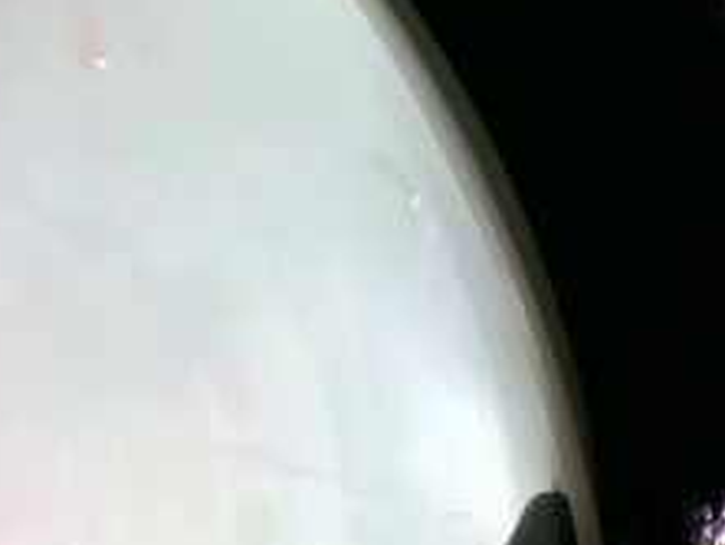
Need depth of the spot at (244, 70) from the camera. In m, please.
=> Roughly 0.112 meters.
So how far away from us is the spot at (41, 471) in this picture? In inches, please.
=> Roughly 5.6 inches.
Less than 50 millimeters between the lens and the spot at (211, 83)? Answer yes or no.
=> No.
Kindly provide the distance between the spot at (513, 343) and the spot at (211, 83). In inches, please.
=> Roughly 1.6 inches.
